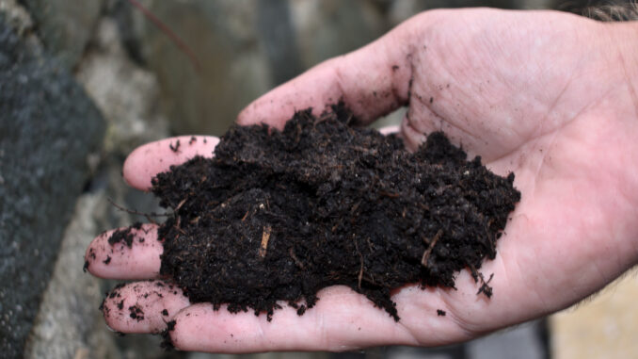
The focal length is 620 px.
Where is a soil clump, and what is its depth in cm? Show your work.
Location: (326, 215)
Endpoints: (118, 235), (518, 198)
Span in pixels = √((518 − 118)² + (235 − 198)²) = 402 px
Physical span ≈ 12.5 cm
Depth = focal length × physical span / span in pixels = 620 × 12.5 / 402 = 19.3 cm
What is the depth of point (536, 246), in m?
0.184
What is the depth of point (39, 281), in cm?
18.5
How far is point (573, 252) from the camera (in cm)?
18.0
